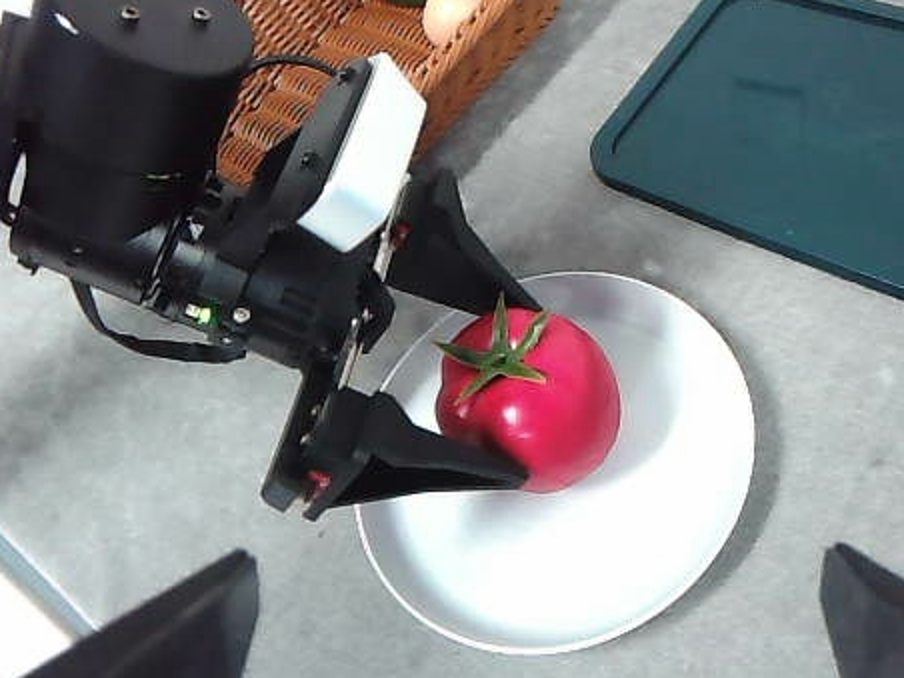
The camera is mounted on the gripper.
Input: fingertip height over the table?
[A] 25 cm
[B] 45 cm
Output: A
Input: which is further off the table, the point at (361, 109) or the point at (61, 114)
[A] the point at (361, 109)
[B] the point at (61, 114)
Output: B
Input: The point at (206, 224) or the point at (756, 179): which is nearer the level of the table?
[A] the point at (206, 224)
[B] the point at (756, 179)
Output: B
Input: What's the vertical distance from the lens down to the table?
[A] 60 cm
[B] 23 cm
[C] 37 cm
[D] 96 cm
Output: C
